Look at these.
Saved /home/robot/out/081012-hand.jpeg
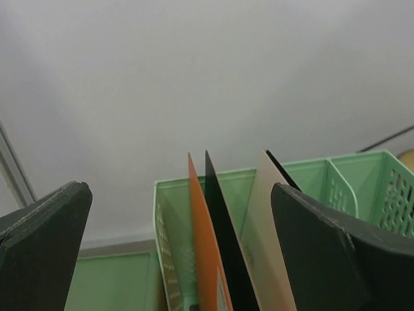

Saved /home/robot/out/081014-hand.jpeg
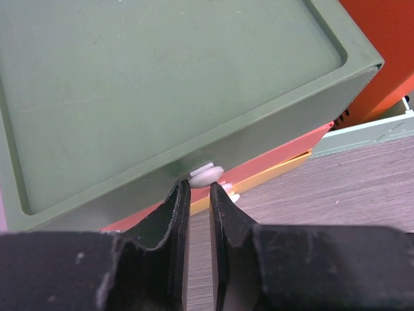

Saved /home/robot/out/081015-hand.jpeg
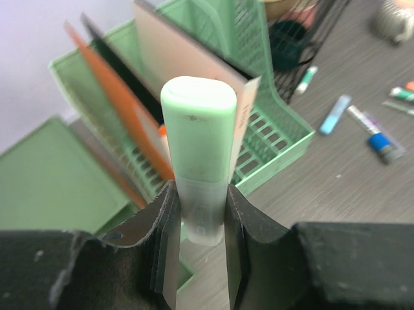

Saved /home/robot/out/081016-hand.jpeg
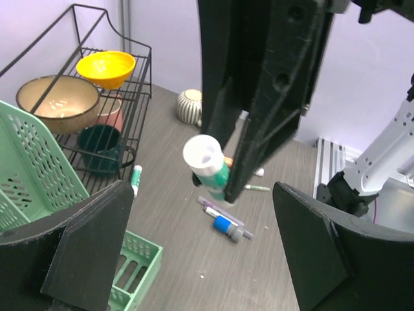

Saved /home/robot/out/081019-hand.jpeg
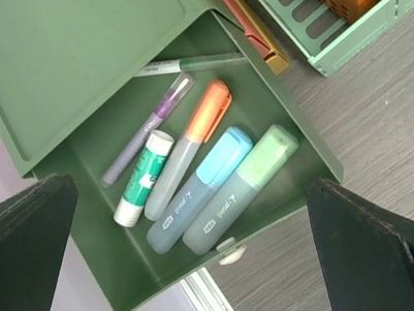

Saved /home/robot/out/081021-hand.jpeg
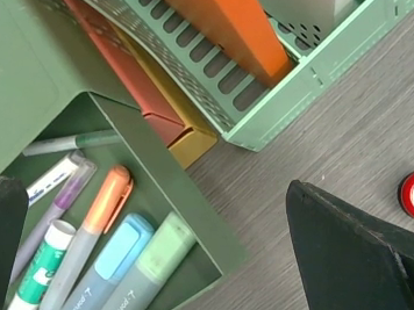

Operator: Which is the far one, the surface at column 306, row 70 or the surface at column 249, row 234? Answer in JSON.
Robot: {"answer": "surface at column 249, row 234"}
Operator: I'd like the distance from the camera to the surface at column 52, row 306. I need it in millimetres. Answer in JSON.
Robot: {"answer_mm": 307}
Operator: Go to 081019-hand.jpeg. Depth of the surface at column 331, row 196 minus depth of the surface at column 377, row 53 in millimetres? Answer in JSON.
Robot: {"answer_mm": -267}
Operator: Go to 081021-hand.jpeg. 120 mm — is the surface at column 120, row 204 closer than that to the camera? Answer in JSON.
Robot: {"answer": false}
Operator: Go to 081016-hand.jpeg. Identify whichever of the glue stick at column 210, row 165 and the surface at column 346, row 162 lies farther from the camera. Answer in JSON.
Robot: {"answer": "surface at column 346, row 162"}
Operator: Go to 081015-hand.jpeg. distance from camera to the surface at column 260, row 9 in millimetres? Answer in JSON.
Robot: {"answer_mm": 401}
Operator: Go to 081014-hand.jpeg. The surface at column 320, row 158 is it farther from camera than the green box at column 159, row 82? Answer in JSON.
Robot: {"answer": true}
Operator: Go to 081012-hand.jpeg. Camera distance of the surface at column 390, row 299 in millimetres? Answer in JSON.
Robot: {"answer_mm": 68}
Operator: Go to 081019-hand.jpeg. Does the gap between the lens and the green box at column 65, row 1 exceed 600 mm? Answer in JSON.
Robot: {"answer": false}
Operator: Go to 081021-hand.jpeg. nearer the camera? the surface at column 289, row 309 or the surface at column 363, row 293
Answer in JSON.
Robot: {"answer": "surface at column 363, row 293"}
